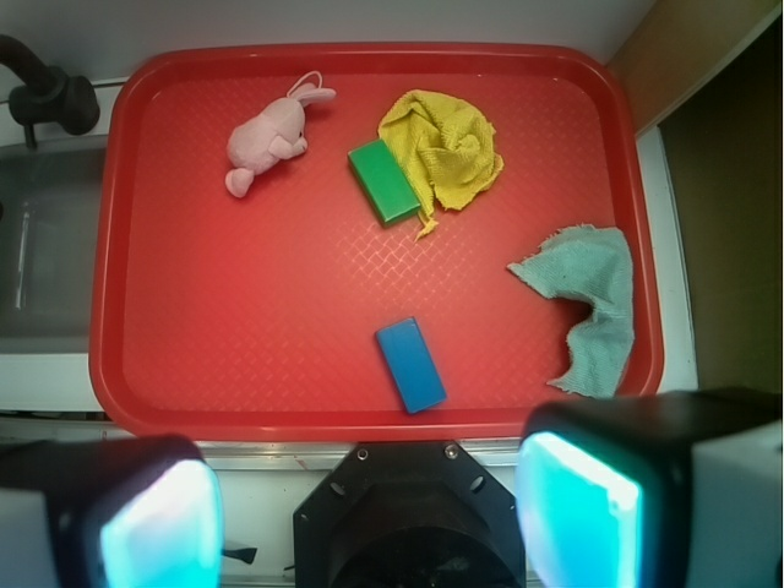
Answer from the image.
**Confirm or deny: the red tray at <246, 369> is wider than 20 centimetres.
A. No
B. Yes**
B. Yes

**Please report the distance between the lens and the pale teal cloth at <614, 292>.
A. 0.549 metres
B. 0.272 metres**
B. 0.272 metres

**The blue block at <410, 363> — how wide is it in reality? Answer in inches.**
1.1 inches

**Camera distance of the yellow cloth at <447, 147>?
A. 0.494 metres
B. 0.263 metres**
B. 0.263 metres

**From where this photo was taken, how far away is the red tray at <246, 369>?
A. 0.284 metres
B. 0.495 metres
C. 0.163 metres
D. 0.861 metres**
A. 0.284 metres

